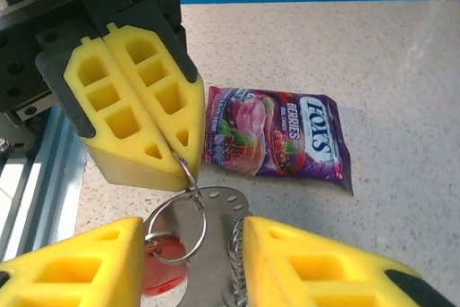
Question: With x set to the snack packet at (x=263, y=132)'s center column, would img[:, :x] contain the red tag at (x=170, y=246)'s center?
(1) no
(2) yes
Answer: 2

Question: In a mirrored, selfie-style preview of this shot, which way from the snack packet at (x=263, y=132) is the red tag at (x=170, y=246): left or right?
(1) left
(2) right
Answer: 2

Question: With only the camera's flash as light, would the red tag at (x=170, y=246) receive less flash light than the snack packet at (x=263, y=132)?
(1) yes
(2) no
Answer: 2

